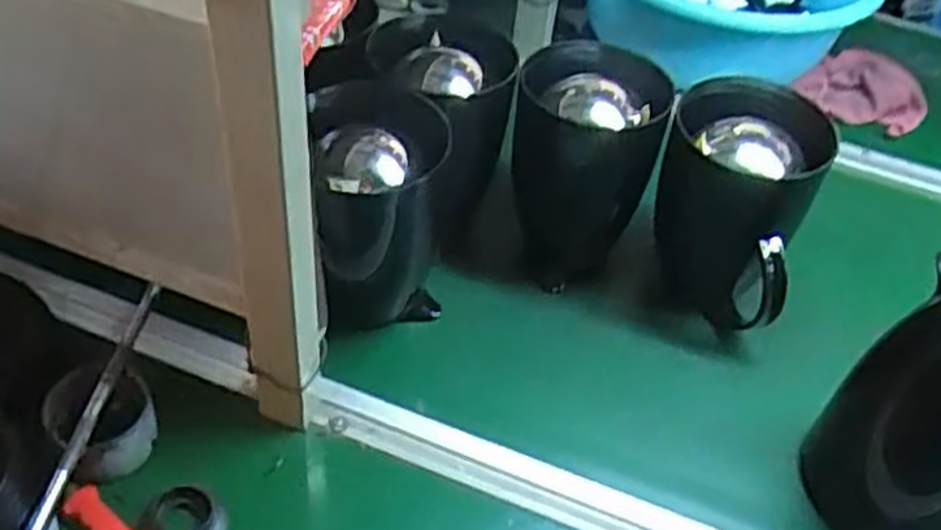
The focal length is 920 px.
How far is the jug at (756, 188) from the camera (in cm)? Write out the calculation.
Edges: (774, 83), (694, 310)
Physical size ~ 21.8 cm
Apparent size = sqrt((774 - 694)**2 + (310 - 83)**2) = 241 px
Depth = focal length * physical size / apparent size = 920 * 21.8 / 241 = 83.2 cm
